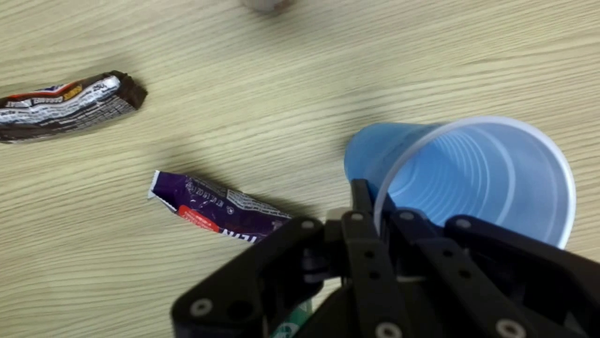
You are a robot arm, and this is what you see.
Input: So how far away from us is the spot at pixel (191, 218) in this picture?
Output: 10.6 in
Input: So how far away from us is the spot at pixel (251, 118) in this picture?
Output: 11.0 in
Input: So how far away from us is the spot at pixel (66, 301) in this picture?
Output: 12.9 in
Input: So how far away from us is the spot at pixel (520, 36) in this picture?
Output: 10.6 in
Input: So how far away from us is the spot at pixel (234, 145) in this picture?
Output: 11.3 in
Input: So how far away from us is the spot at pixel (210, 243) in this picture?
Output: 12.4 in
